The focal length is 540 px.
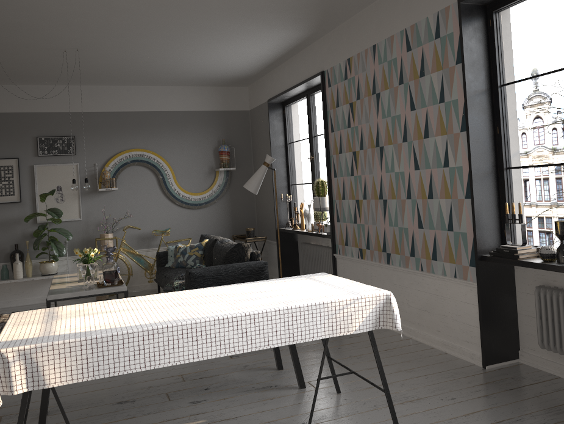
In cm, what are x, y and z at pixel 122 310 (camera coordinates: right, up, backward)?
(-83, -50, -282)

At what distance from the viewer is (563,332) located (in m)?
3.46

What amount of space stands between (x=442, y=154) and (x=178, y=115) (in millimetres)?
4970

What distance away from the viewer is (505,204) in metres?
3.69

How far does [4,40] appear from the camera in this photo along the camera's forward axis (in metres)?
5.26

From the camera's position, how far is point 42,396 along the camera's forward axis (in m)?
3.16

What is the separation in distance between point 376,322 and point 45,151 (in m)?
6.12

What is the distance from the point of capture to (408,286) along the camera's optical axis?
472cm

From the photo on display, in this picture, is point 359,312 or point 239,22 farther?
point 239,22

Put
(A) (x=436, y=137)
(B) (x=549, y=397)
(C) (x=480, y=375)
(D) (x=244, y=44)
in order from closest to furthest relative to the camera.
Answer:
(B) (x=549, y=397)
(C) (x=480, y=375)
(A) (x=436, y=137)
(D) (x=244, y=44)

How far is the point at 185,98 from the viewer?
320 inches

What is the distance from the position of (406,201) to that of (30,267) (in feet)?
17.0

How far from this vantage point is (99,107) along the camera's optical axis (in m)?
7.70

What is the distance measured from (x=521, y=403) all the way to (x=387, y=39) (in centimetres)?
306

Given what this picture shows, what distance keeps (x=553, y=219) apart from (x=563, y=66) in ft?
37.3

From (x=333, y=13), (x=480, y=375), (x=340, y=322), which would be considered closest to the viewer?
(x=340, y=322)

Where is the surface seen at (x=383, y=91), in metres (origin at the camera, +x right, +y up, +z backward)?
(0.92, 1.09, -4.83)

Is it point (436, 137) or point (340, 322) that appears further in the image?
point (436, 137)

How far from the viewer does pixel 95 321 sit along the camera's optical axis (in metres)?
2.61

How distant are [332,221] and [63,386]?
3.12 meters

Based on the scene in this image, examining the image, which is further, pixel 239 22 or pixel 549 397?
pixel 239 22

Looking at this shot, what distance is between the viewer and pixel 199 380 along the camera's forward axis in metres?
4.00

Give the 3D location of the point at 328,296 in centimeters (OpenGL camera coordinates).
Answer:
(24, -44, -282)
